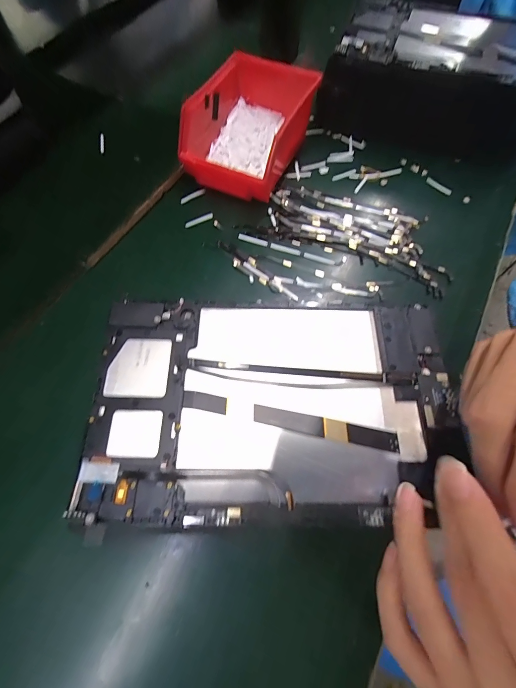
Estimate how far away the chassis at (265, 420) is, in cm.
21.6
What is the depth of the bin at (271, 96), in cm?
36.7
